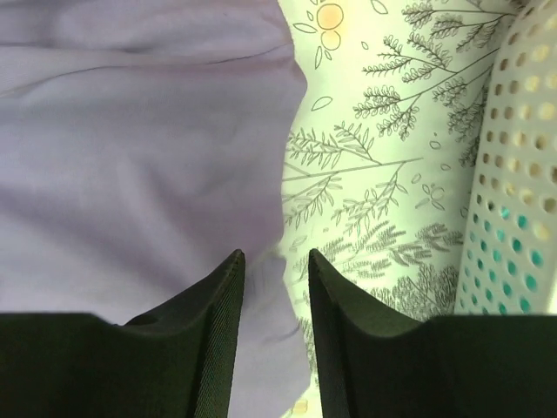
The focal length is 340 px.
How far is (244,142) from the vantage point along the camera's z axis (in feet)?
0.553

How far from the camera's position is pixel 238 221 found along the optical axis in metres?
0.183

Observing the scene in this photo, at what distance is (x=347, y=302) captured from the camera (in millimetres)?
88

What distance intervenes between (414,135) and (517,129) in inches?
1.88

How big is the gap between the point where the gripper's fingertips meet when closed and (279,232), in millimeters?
40

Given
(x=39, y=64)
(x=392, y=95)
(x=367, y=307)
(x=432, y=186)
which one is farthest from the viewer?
(x=432, y=186)

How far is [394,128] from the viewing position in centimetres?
18.1

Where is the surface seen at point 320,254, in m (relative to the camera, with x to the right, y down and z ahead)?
(0.017, 0.017, 0.138)

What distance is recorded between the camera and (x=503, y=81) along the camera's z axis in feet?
0.522

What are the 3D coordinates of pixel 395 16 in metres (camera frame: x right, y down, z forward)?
(0.056, -0.094, 0.163)

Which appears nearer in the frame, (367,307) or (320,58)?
(367,307)

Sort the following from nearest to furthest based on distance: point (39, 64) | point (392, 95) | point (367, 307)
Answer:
point (367, 307), point (39, 64), point (392, 95)

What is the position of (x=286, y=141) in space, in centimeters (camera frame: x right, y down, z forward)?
(0.4, -3.6, 17.3)

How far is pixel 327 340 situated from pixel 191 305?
0.036m

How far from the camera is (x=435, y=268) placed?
0.711 ft

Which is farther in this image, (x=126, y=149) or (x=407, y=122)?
(x=407, y=122)

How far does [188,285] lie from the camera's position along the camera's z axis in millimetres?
183

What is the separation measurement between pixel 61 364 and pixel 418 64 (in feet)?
0.621

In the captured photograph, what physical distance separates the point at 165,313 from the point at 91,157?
10.7cm

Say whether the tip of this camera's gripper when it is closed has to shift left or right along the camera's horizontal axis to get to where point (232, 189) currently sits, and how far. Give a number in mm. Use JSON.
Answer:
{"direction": "left", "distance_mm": 22}

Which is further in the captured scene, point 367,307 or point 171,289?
point 171,289

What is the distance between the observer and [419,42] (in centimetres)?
16.8

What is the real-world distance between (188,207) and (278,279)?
6.7 centimetres

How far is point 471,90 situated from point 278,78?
0.106 metres

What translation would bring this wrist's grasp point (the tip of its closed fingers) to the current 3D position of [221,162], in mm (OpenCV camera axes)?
(-27, -44, 21)

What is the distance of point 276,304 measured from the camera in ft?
0.666

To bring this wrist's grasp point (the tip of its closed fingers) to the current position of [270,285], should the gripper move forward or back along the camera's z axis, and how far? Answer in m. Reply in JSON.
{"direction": "forward", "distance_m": 0.049}
